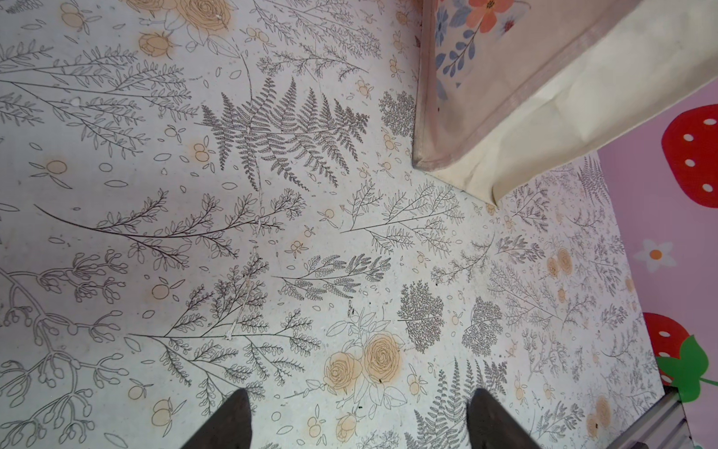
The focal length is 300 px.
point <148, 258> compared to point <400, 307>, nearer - point <148, 258>
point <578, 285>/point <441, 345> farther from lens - point <578, 285>
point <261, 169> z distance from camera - 24.3 centimetres
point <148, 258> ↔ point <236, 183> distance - 7.5 centimetres
